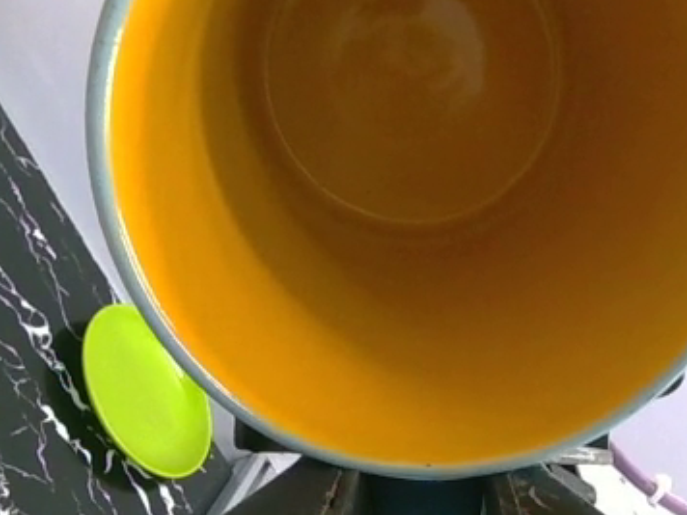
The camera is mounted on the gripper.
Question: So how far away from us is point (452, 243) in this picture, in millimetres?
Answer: Roughly 152 mm from the viewpoint.

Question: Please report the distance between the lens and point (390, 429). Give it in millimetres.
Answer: Looks like 103 mm.

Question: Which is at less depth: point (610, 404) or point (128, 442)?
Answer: It's point (610, 404).

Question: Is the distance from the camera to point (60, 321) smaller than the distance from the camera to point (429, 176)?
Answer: no

